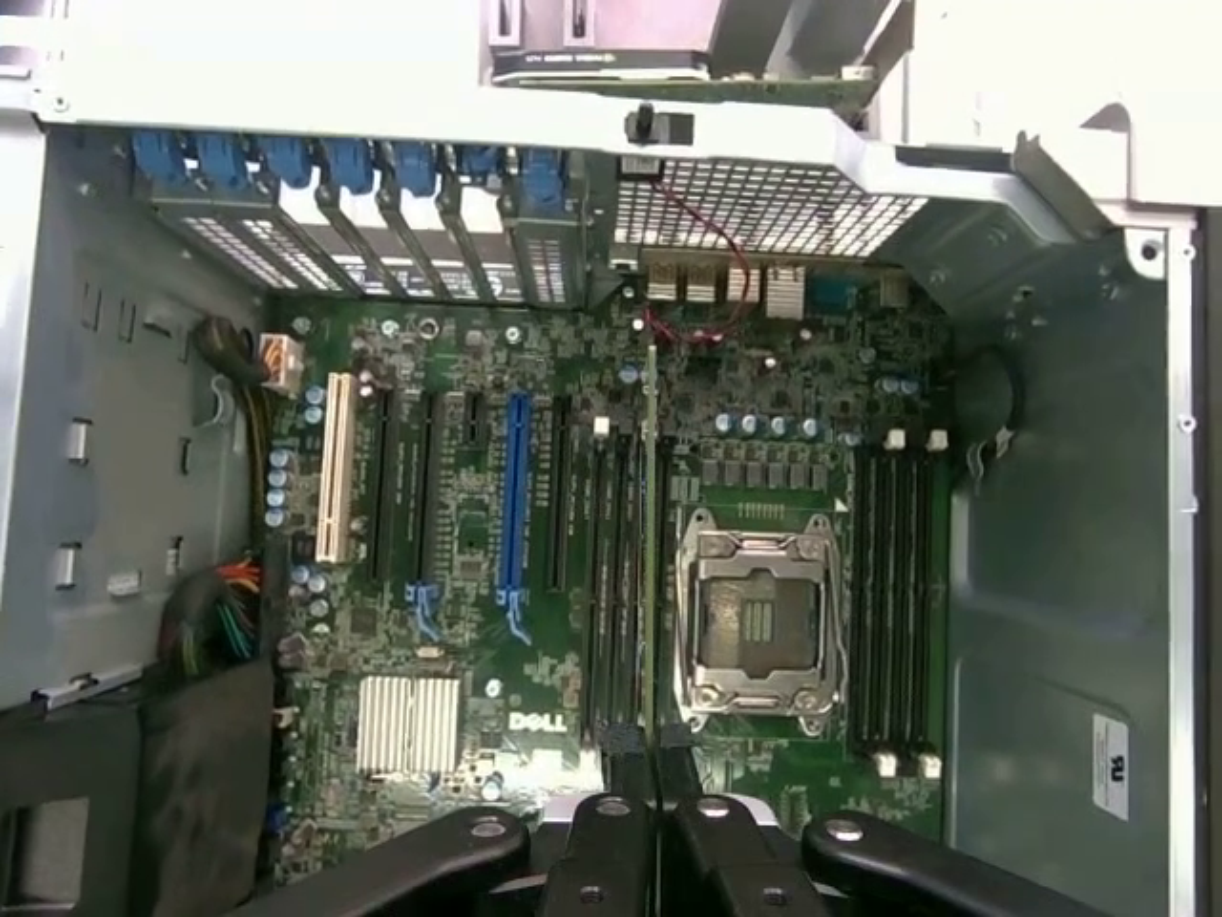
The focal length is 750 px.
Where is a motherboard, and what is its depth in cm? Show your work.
Position in the image: (558, 524)
Edge pixels: (290, 588), (945, 543)
Span in pixels = sqrt((945 - 290)^2 + (588 - 543)^2) = 657 px
True span: about 30.4 cm
Depth = focal length * true span / span in pixels = 750 * 30.4 / 657 = 34.7 cm
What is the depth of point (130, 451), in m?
0.257
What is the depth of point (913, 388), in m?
0.354
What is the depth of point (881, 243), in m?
0.310
